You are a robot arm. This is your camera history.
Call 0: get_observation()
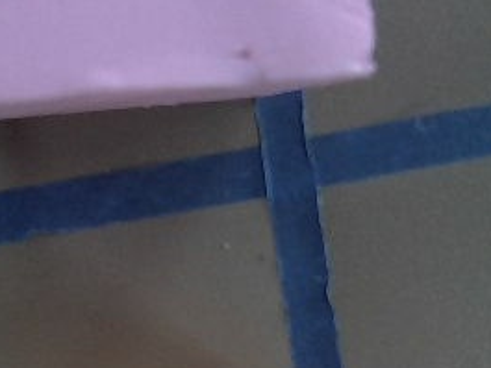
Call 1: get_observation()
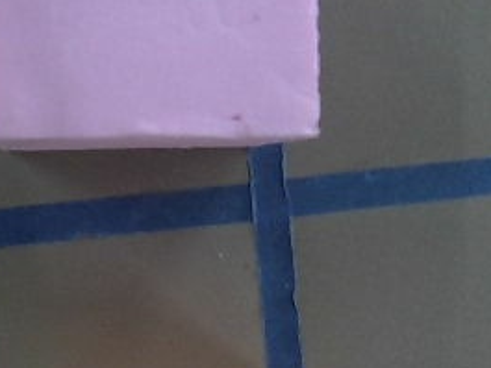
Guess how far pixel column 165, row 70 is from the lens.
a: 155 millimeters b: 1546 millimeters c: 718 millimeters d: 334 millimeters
a
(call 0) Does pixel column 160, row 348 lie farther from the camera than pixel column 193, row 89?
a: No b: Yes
b
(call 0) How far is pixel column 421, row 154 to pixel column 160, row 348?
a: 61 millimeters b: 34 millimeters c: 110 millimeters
a
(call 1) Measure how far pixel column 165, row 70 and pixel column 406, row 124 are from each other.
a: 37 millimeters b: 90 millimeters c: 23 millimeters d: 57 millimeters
b
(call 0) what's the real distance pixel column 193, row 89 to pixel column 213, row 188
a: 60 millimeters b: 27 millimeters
a
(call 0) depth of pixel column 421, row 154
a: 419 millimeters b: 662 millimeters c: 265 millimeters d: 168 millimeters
d
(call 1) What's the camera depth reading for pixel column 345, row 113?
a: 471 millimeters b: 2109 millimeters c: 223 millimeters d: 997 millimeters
c
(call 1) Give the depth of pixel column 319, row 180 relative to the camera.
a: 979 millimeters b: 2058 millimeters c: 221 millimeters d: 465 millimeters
c
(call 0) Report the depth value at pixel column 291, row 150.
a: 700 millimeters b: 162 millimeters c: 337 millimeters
b
